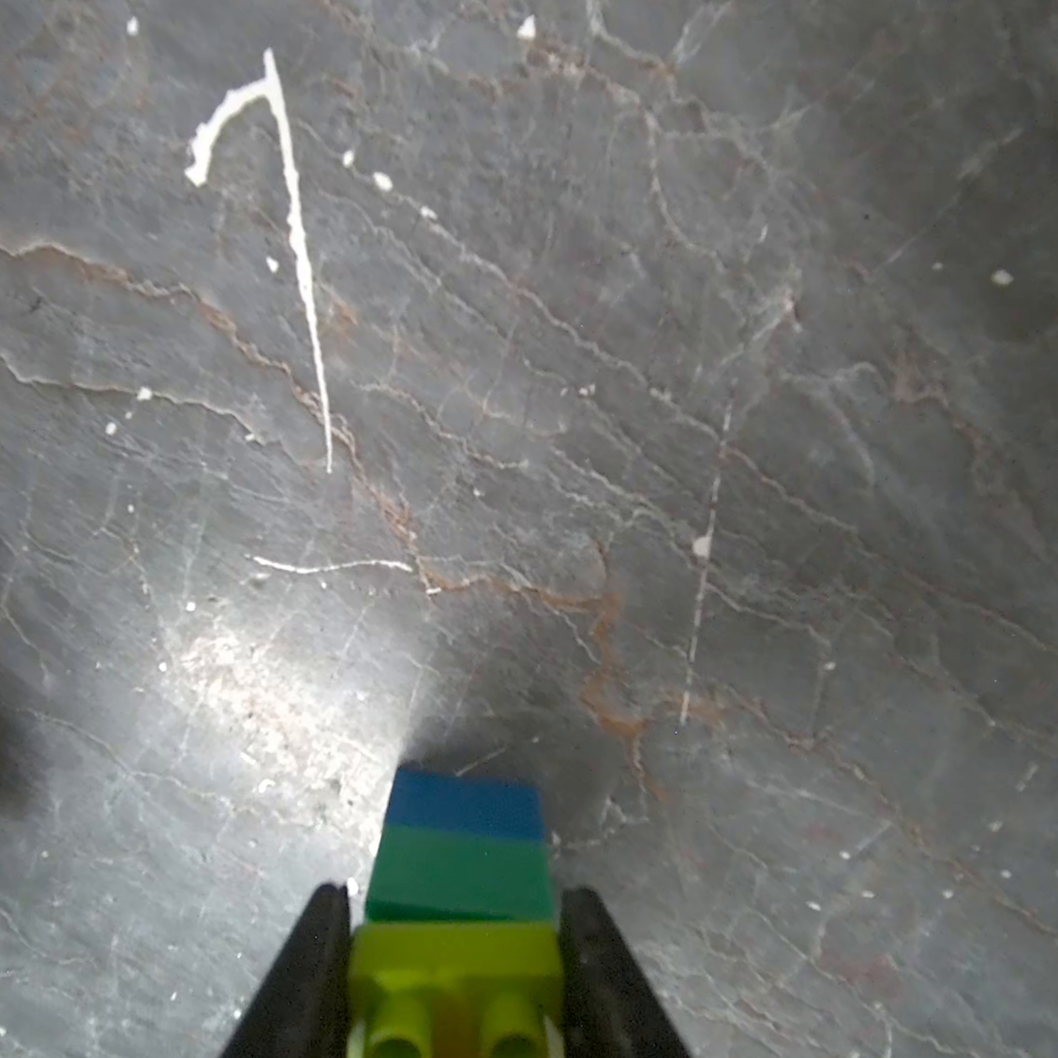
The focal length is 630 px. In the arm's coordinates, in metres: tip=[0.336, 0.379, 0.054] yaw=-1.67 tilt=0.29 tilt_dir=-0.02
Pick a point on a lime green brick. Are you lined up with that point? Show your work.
Lime green brick: pixel (455, 951)
Spot straight below the gripper: (473, 915)
Gap right in the image ≈ -0.002 m
Gap up in the image ≈ 0.004 m
Image right, in the arm's axes = (cos(yaw), sin(yaw)) = (cos(-1.67), sin(-1.67)) = (-0.099, -0.995)
Image up, in the arm's axes = (-sin(yaw), cos(yaw)) = (0.995, -0.099)
Move = gap right * image right + gap up * image up = -0.002 * (-0.099, -0.995) + 0.004 * (0.995, -0.099) = (0.004, 0.002) m
Target = tip + move = (0.336, 0.379) + (0.004, 0.002) = (0.340, 0.381) m
Distance to move = sqrt(0.004^2 + 0.002^2) = 0.004 m
Lined up (within 0.02 m)? 0.004 < 0.02, so yes
